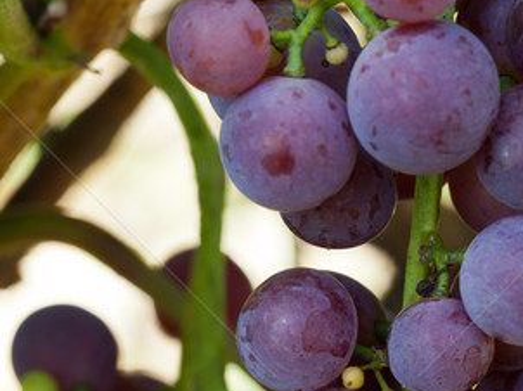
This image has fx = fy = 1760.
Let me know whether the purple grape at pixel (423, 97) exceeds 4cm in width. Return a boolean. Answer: False
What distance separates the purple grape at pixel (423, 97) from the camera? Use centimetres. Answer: 18.7cm.
